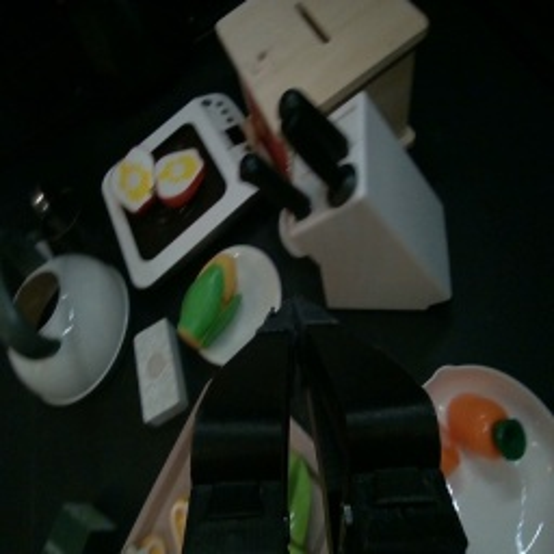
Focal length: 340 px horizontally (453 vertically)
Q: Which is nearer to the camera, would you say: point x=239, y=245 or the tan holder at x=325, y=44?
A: the tan holder at x=325, y=44
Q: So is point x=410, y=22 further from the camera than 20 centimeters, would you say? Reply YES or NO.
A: YES
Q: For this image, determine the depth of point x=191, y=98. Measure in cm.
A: 50.1 centimeters
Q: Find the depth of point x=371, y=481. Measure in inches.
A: 2.8 inches
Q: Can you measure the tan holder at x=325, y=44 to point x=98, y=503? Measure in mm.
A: 385 millimeters
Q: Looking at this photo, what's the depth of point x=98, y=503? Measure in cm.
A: 32.1 centimeters
